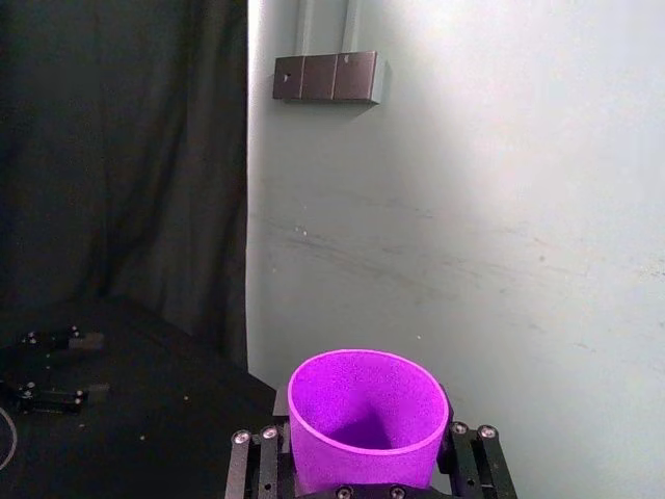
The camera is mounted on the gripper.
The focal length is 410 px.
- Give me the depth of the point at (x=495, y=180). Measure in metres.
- 0.687 m
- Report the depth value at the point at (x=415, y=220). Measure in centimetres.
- 78.3 cm
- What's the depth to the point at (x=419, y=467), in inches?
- 4.6 in
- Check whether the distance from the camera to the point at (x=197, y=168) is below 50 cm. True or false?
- false
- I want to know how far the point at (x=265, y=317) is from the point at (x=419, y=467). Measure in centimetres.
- 98.3 cm
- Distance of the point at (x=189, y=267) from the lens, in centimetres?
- 100.2 cm
